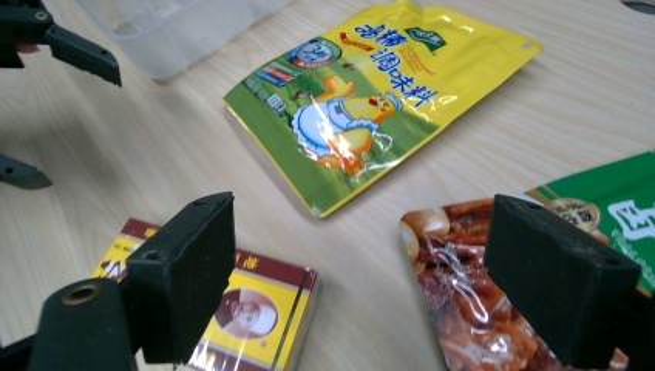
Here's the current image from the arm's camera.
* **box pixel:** (238, 308)
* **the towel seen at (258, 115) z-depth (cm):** no towel in view
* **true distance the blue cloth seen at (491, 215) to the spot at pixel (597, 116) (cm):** not in this picture
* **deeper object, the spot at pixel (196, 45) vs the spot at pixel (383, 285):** spot at pixel (196, 45)
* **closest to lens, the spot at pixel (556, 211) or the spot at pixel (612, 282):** spot at pixel (612, 282)
